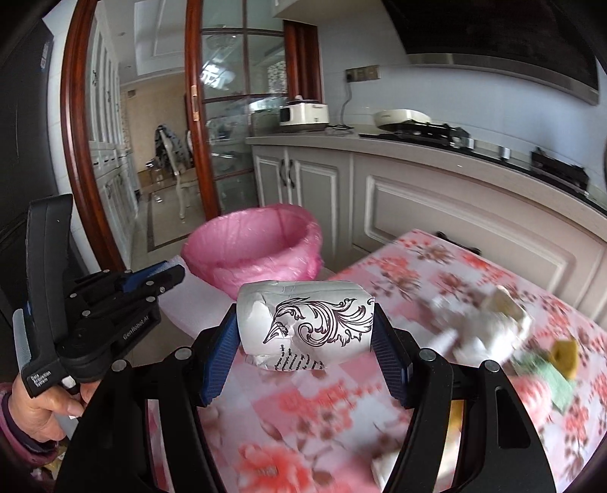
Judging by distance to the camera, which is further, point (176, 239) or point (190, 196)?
point (190, 196)

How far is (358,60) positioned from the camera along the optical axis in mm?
1000

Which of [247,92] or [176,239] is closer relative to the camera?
[247,92]

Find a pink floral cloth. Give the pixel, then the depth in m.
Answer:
(303, 409), 0.208 m

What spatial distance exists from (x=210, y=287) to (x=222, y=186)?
4.335 feet

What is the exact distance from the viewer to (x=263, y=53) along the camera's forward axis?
1.105 meters

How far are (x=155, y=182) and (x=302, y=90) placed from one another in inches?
176.78

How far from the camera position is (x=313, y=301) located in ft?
0.349

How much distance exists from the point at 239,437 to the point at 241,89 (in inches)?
62.47

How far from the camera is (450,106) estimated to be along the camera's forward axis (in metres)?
0.749

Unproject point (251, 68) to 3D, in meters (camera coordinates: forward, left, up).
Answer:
(1.126, 0.343, 1.157)

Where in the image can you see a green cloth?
(549, 379)

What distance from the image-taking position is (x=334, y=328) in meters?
0.098

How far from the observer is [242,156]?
1377 mm

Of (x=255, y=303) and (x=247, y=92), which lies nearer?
(x=255, y=303)

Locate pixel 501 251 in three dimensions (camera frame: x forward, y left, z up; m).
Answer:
(0.386, -0.436, -0.003)

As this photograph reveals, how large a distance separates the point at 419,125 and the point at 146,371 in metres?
0.838

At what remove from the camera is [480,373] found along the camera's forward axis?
0.184 ft

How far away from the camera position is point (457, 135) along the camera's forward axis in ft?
1.805
